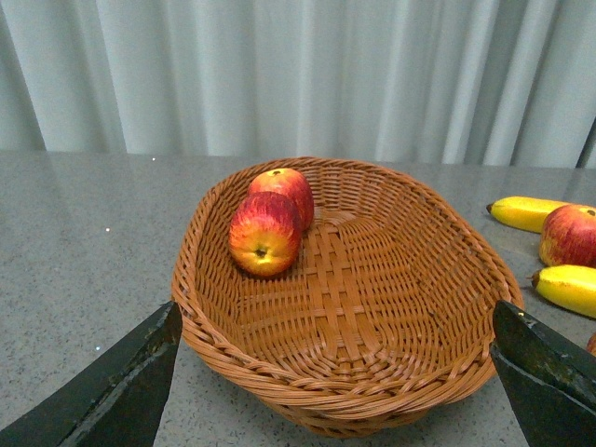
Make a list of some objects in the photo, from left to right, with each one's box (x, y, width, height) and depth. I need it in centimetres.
- white curtain: [0, 0, 596, 168], 61.7 cm
- brown wicker basket: [172, 157, 351, 281], 29.5 cm
- red apple: [228, 192, 74, 86], 31.2 cm
- red apple: [248, 168, 66, 63], 37.1 cm
- yellow banana: [486, 196, 82, 38], 44.1 cm
- yellow banana: [532, 264, 64, 54], 31.7 cm
- red apple: [539, 204, 57, 63], 35.3 cm

